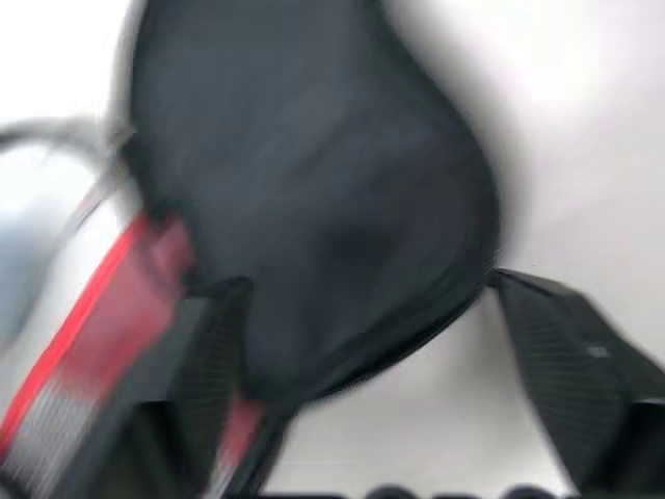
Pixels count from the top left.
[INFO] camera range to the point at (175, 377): 64 millimetres
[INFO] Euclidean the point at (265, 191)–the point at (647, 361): 118 millimetres
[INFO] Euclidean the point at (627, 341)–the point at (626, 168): 67 millimetres
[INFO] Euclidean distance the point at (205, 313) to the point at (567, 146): 113 millimetres
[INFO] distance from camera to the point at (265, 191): 148 millimetres
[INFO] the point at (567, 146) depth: 121 millimetres
